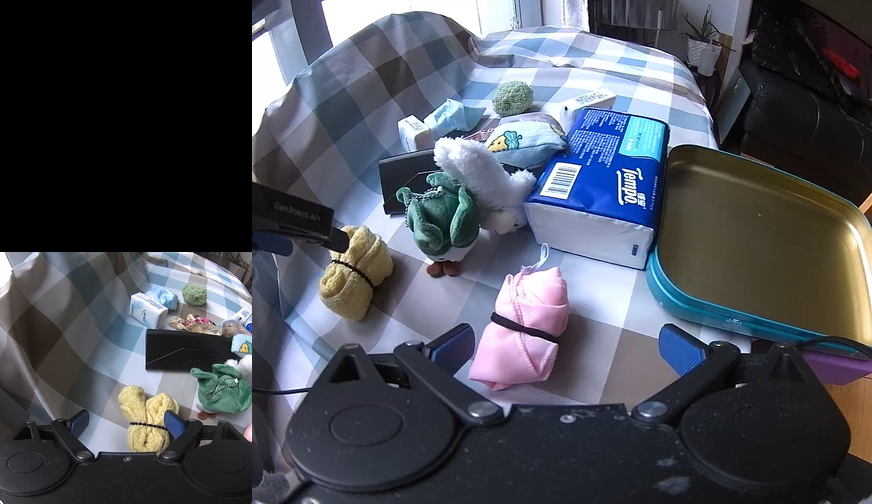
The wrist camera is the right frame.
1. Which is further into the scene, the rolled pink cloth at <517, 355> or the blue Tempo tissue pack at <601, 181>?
The blue Tempo tissue pack.
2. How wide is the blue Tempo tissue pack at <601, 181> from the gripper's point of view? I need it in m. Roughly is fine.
About 0.09 m.
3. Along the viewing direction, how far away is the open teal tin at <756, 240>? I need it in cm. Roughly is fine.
About 25 cm.
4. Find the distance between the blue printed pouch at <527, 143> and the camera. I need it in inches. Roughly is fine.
About 9 in.
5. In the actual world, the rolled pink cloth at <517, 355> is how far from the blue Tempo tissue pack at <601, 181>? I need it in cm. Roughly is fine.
About 14 cm.
